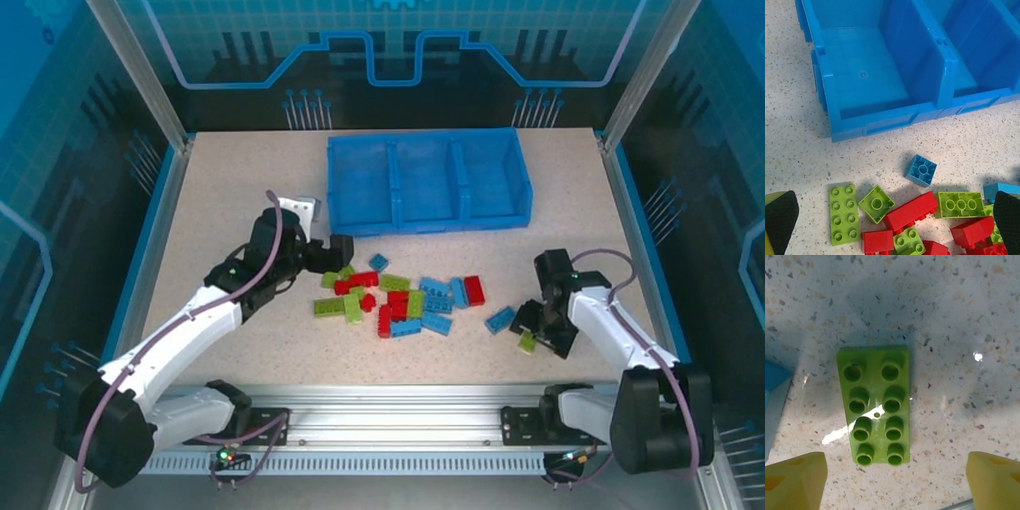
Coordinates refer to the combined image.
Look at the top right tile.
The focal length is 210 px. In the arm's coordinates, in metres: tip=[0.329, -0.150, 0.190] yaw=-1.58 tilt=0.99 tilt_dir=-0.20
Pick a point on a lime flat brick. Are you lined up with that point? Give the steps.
Lime flat brick: at (842, 212)
Where the gripper would land if it went straight down: (856, 223)
Gap right in the picture ≈ -0.016 m
Gap up in the picture ≈ 0.012 m
Picture right, in the arm's axes = (cos(yaw), sin(yaw)) = (cos(-1.58), sin(-1.58)) = (-0.009, -1.000)
Picture up, in the arm's axes = (-sin(yaw), cos(yaw)) = (1.000, -0.009)
Move = gap right × picture right + gap up × picture up = -0.016 × (-0.009, -1.000) + 0.012 × (1.000, -0.009) = (0.012, 0.016) m
Goal = tip + move = (0.329, -0.150) + (0.012, 0.016) = (0.341, -0.134) m
Distance to move = √(0.012² + 0.016²) = 0.02000 m
Lined up (within 0.02 m)? 0.02000 ≥ 0.02, so no
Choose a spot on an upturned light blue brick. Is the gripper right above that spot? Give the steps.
Upturned light blue brick: at (921, 170)
Where the gripper would land if it went straight down: (856, 223)
Gap right in the picture ≈ 0.081 m
Gap up in the picture ≈ 0.069 m
Picture right, in the arm's axes = (cos(yaw), sin(yaw)) = (cos(-1.58), sin(-1.58)) = (-0.009, -1.000)
Picture up, in the arm's axes = (-sin(yaw), cos(yaw)) = (1.000, -0.009)
Move = gap right × picture right + gap up × picture up = 0.081 × (-0.009, -1.000) + 0.069 × (1.000, -0.009) = (0.068, -0.082) m
Goal = tip + move = (0.329, -0.150) + (0.068, -0.082) = (0.397, -0.232) m
Distance to move = √(0.068² + (-0.082)²) = 0.107 m
Lined up (within 0.02 m)? 0.107 ≥ 0.02, so no
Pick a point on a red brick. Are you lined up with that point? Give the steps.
Red brick: at (911, 211)
Where the gripper would land if it went straight down: (856, 223)
Gap right in the picture ≈ 0.061 m
Gap up in the picture ≈ 0.015 m
Picture right, in the arm's axes = (cos(yaw), sin(yaw)) = (cos(-1.58), sin(-1.58)) = (-0.009, -1.000)
Picture up, in the arm's axes = (-sin(yaw), cos(yaw)) = (1.000, -0.009)
Move = gap right × picture right + gap up × picture up = 0.061 × (-0.009, -1.000) + 0.015 × (1.000, -0.009) = (0.014, -0.061) m
Goal = tip + move = (0.329, -0.150) + (0.014, -0.061) = (0.343, -0.211) m
Distance to move = √(0.014² + (-0.061)²) = 0.063 m
Lined up (within 0.02 m)? 0.063 ≥ 0.02, so no
